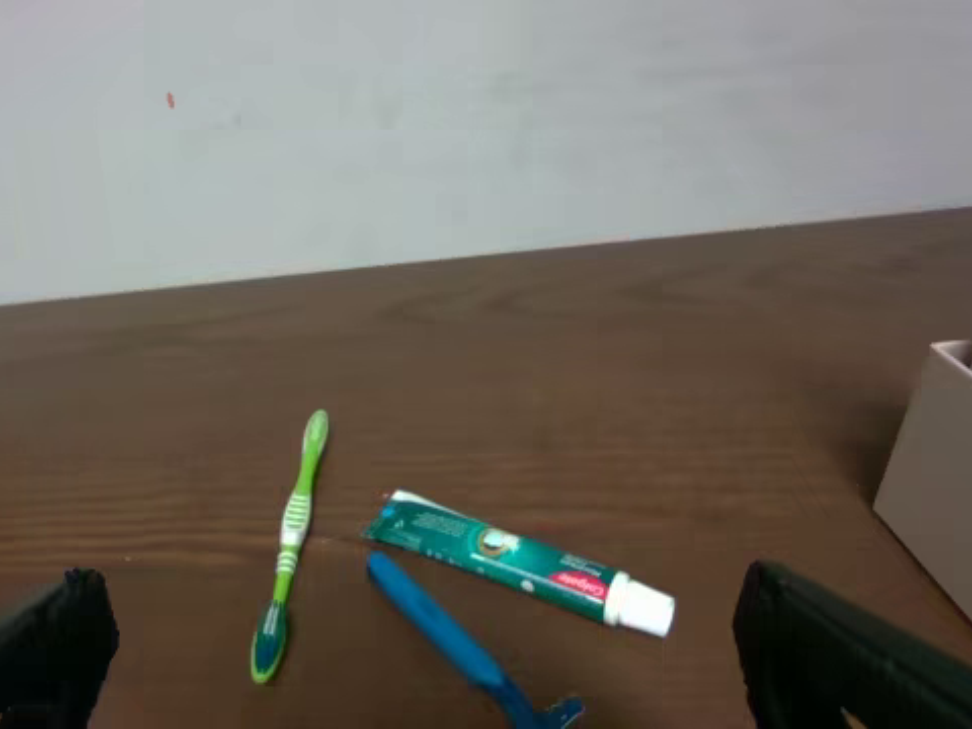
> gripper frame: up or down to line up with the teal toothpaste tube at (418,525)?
Down.
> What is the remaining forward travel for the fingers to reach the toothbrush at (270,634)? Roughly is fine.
Approx. 13 centimeters.
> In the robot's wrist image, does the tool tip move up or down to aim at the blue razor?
Down.
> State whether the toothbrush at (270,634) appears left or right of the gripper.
Left.
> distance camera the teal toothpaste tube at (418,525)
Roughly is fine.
Approx. 32 centimeters.
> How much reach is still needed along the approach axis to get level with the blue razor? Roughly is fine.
Approx. 14 centimeters.
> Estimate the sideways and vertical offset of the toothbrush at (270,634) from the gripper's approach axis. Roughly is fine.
Left 6 centimeters; down 15 centimeters.
